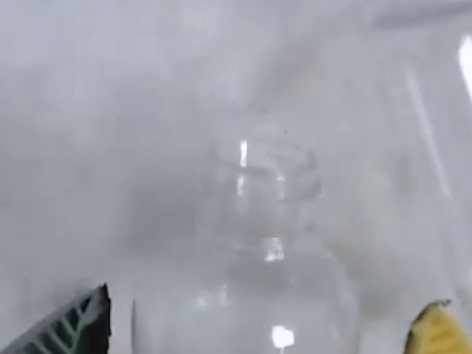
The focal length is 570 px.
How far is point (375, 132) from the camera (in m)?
0.12
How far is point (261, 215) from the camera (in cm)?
12.4
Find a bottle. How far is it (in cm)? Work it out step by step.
Location: (247, 350)
Endpoints: (137, 324), (357, 324)
Size in pixels = 357 - 137 = 220 px
True size ≈ 5.2 cm
Depth = focal length · true size / size in pixels = 570 · 5.2 / 220 = 13.5 cm
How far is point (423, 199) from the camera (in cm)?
12.4
